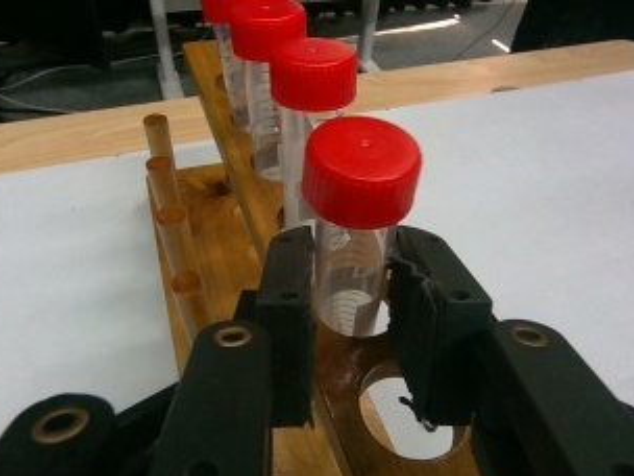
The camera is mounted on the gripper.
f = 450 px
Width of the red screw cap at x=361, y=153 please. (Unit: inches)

0.7

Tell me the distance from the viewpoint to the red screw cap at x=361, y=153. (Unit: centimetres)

7.0

